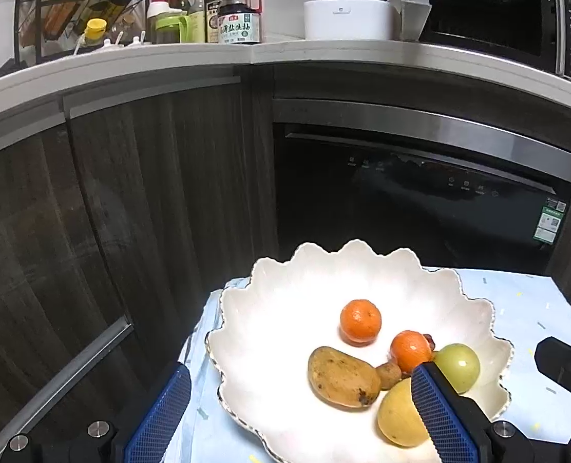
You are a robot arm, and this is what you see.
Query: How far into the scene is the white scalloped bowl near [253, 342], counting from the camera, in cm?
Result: 29.7 centimetres
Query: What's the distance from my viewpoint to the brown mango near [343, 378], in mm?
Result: 241 millimetres
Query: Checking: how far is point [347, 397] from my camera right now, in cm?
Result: 23.3 centimetres
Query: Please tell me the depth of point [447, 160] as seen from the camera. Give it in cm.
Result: 48.2 centimetres
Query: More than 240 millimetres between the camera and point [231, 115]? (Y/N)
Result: Y
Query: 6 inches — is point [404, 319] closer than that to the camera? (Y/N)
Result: N
